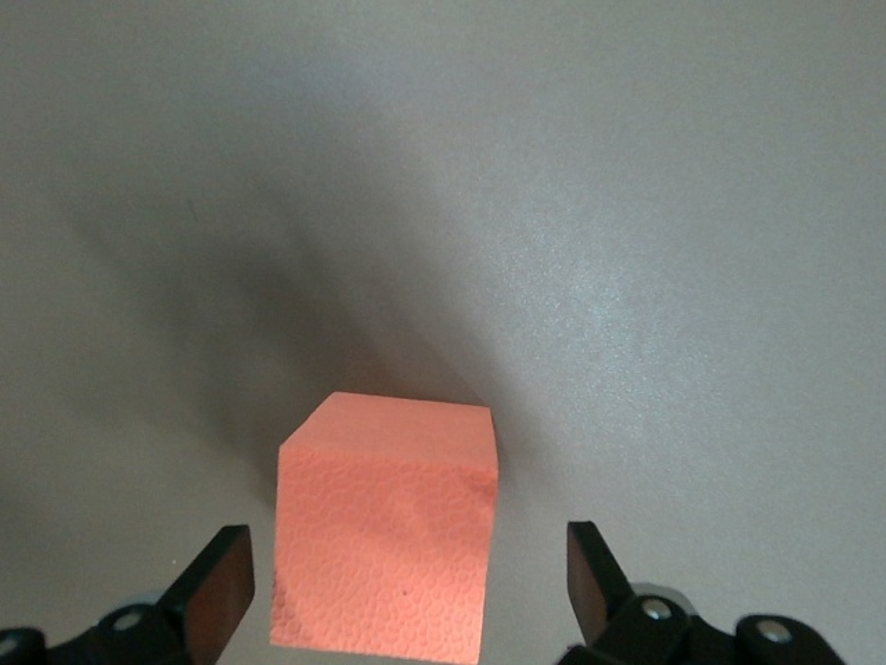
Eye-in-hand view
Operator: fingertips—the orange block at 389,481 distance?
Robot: around 3.4 cm
